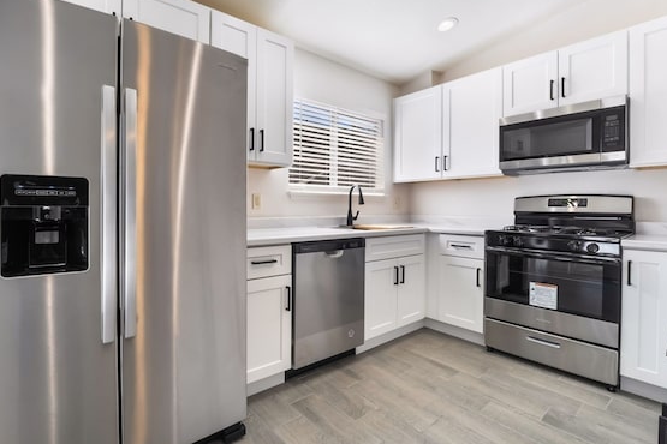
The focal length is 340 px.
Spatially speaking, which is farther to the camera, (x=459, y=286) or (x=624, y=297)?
(x=459, y=286)

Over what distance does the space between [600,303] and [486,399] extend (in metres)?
0.98

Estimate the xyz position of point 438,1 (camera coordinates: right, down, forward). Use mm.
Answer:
(785, -1672, 2529)

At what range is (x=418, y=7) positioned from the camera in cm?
257

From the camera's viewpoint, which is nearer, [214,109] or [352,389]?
[214,109]

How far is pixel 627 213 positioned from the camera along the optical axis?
254cm

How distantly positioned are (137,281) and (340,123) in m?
2.43

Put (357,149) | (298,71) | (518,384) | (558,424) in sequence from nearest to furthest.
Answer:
1. (558,424)
2. (518,384)
3. (298,71)
4. (357,149)

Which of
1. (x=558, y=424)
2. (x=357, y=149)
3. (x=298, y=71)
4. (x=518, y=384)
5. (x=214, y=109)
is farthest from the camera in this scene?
(x=357, y=149)

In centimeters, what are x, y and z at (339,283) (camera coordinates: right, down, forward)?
(4, 43, 237)

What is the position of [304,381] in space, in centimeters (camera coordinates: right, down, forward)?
(-20, 104, 224)

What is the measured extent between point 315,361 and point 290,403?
0.34 m

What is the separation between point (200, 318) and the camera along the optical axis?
1.49 metres

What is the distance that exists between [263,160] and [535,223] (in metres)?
2.33

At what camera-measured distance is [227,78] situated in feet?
5.04

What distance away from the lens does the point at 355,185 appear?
3.32 meters

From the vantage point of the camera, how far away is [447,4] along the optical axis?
257 centimetres

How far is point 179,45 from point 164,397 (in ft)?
4.89

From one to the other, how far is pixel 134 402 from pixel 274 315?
2.77 feet

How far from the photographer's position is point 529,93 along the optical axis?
272 cm

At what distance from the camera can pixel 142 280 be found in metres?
1.32

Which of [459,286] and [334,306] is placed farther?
[459,286]

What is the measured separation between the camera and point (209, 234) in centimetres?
150
